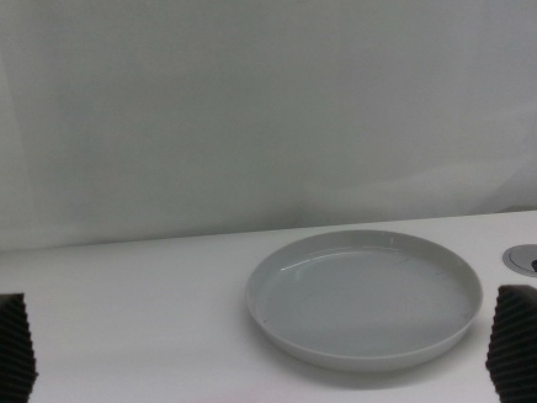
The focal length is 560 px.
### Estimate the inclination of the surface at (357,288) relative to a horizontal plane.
1 deg

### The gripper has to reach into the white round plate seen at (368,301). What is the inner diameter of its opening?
18.3cm

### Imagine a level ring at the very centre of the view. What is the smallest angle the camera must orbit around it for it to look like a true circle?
67 deg

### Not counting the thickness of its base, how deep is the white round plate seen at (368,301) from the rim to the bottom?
1.6cm

